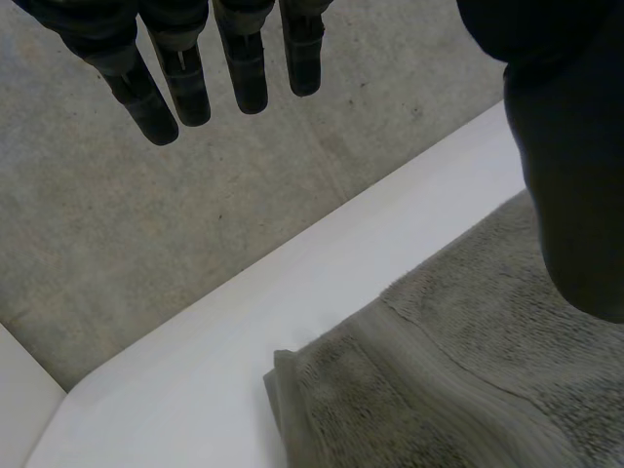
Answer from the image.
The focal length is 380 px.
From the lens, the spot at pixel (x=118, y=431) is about 14.8 inches away.
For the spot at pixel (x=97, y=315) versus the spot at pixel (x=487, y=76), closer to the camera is the spot at pixel (x=97, y=315).
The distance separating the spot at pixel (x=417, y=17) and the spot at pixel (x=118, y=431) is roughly 31.1 inches.
